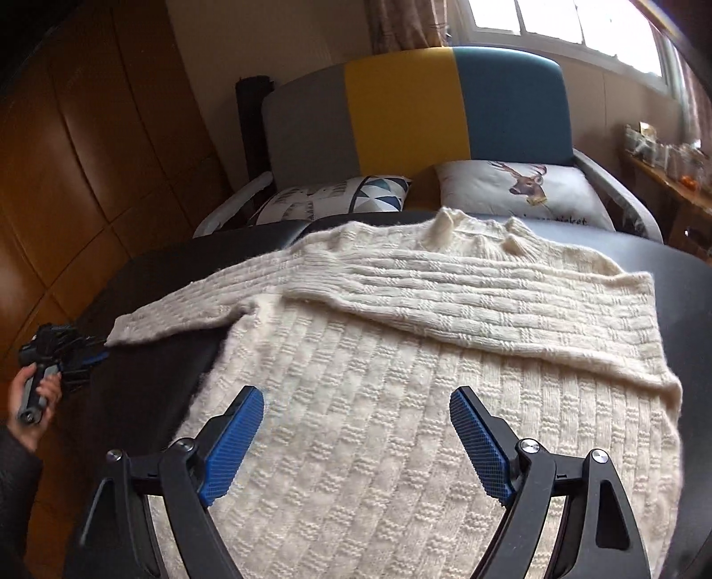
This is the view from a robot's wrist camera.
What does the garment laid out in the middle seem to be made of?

Knitted wool or yarn

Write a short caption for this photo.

Two grippers with blue pads are in view as a garment lies on a dark surface in front of a colorful seat.

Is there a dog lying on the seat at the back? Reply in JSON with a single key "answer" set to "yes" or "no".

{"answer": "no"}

The cream knit sweater seen at [401, 379] — depth (inches)?

7.5 inches

Find the depth of the point at [261, 336]. (in inches)

9.7 inches

